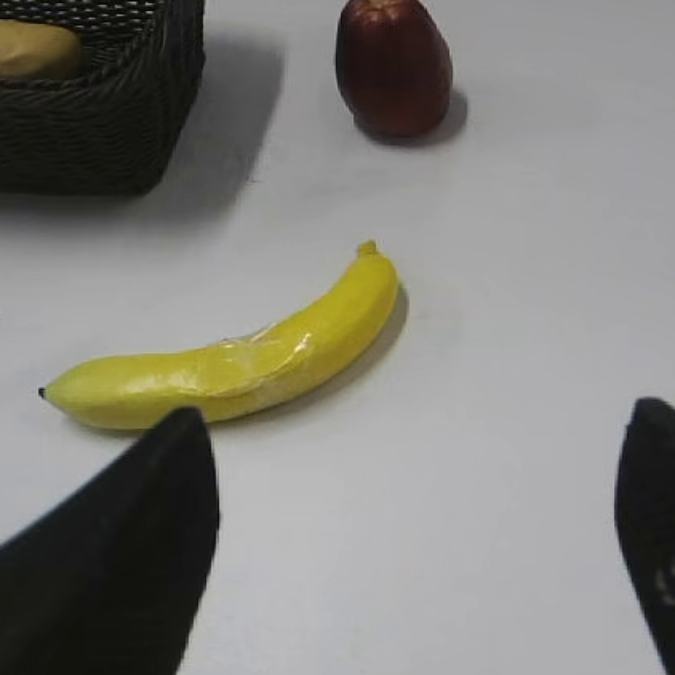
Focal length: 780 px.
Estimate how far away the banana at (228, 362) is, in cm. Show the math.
Actual size ≈ 15.6 cm
Opposite edges: (87, 423), (397, 291)
Size in pixels = √((397 − 87)² + (423 − 291)²) = 337 px
Depth = focal length × actual size / size in pixels = 780 × 15.6 / 337 = 36.1 cm
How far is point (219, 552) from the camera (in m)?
0.336
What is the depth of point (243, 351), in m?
0.363
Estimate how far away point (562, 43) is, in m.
0.544
